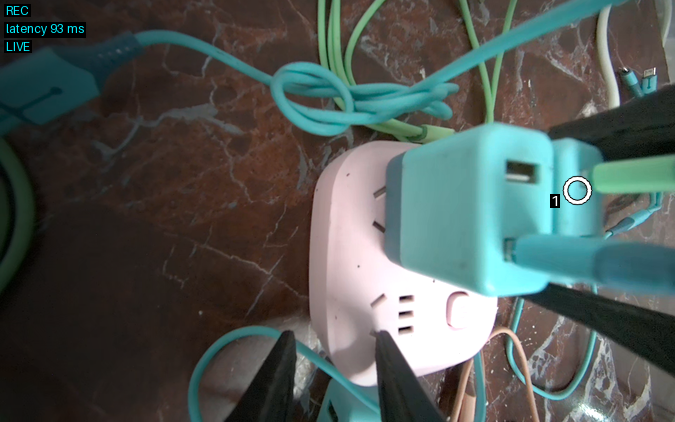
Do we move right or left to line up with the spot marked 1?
right
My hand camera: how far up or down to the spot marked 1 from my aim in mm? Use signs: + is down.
-63
